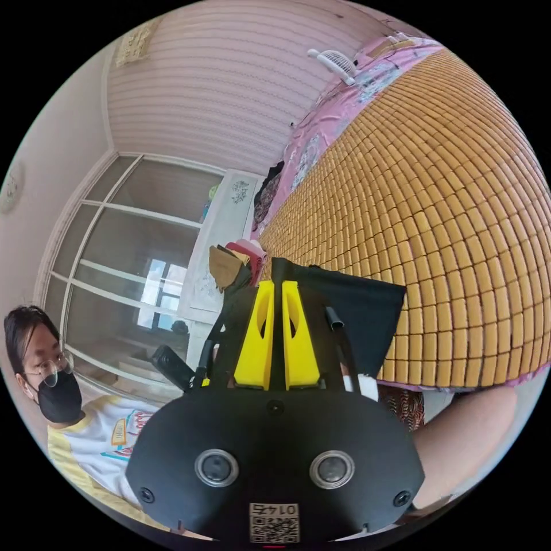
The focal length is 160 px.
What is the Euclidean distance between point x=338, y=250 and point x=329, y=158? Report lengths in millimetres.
478 millimetres
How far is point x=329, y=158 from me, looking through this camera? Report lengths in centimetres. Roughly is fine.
57 centimetres
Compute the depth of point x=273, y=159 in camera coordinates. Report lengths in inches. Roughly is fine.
73 inches
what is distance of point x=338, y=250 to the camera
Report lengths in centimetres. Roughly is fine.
42 centimetres
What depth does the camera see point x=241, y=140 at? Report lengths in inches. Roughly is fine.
63 inches
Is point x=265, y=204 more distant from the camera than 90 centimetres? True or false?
true
